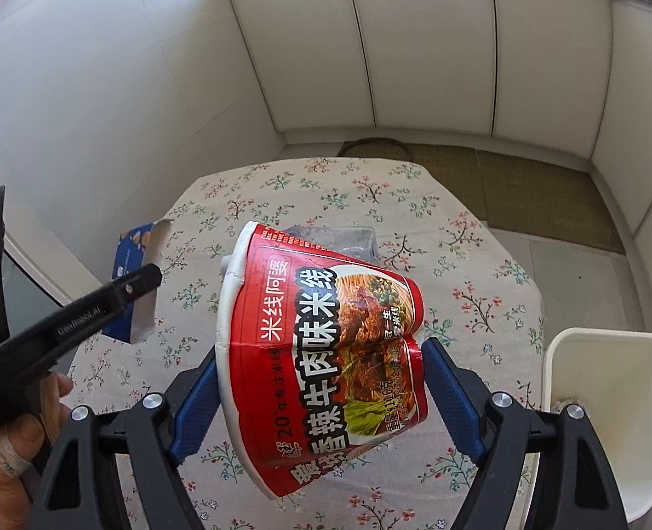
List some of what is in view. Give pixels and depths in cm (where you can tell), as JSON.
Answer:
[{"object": "dented red noodle cup", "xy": [323, 360], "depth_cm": 9.8}, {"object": "white bin", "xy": [609, 407]}]

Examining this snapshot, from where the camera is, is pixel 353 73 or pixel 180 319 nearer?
pixel 180 319

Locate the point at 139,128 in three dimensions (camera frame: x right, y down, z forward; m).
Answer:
(-0.434, -0.320, 0.499)

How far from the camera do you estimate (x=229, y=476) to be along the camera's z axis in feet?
0.635

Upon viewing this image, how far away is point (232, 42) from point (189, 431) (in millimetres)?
1022

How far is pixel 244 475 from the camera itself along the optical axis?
0.194m

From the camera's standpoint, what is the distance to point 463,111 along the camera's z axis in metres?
0.716

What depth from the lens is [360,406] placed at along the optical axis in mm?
99

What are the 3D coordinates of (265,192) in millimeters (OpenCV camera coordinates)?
(-92, -110, 418)

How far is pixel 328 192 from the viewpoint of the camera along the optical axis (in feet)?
1.268

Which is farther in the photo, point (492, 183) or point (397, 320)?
point (492, 183)

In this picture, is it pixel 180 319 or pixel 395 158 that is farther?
pixel 395 158

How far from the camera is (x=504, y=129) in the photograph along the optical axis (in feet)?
2.292

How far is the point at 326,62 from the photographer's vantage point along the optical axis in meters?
0.730

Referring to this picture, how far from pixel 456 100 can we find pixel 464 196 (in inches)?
12.28

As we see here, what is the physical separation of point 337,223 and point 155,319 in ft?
0.900

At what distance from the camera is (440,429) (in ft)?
0.622

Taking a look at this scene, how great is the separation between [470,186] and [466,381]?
2.610 feet
